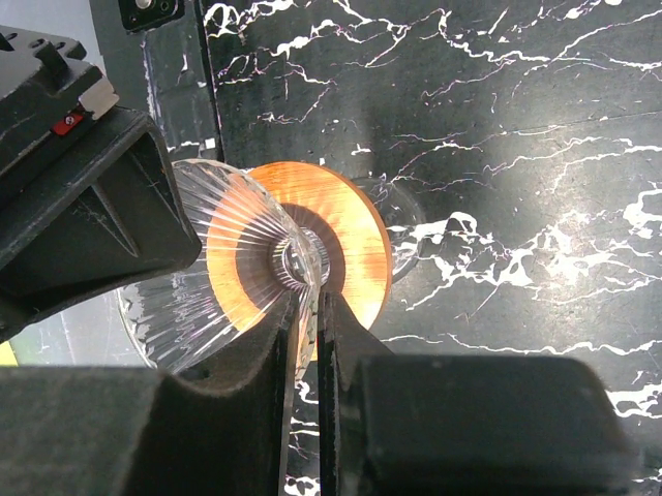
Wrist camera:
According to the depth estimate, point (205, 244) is 8.1 in from the camera.
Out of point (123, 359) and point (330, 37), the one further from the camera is point (123, 359).
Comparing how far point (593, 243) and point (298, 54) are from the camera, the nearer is point (593, 243).
